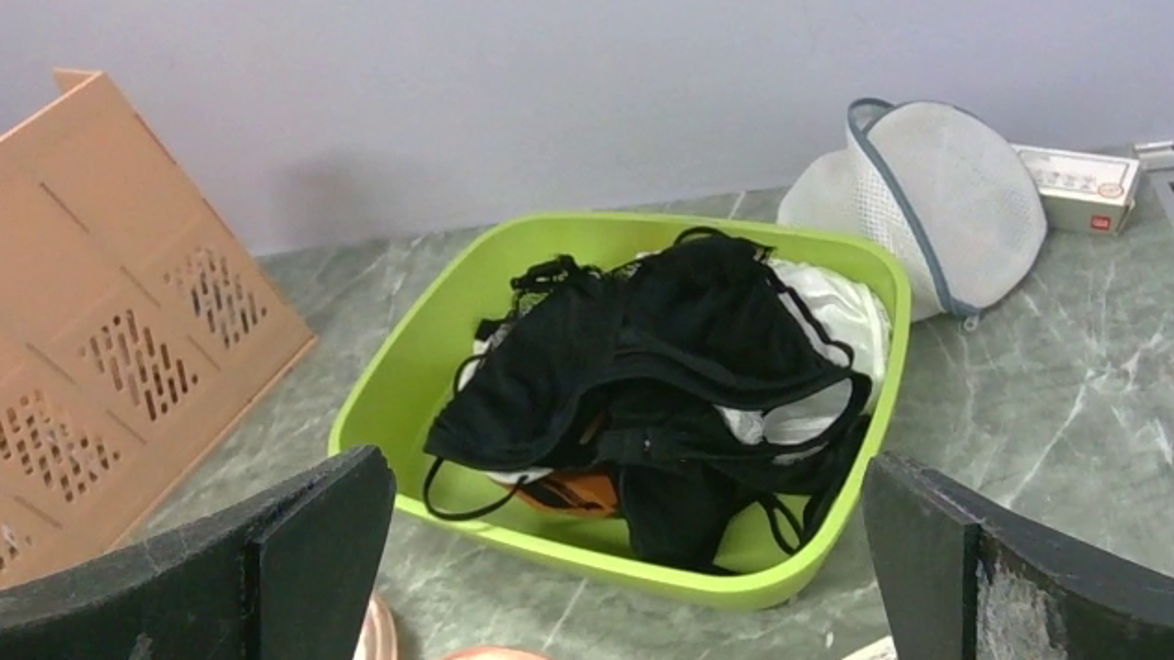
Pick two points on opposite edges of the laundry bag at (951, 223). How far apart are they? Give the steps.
Physical size ≈ 16.1 cm
Edge pixels: (846, 147), (1023, 275)
Size in the image = √((1023 − 846)² + (275 − 147)²) = 218 px
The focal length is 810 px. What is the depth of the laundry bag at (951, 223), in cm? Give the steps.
Distance from the camera = focal length × physical size / size in the image = 810 × 16.1 / 218 = 59.8 cm
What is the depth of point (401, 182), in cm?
79.0
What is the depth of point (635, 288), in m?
0.463
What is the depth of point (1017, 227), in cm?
58.9
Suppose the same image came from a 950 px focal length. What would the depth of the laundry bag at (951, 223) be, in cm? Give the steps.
Distance from the camera = focal length × physical size / size in the image = 950 × 16.1 / 218 = 70.2 cm
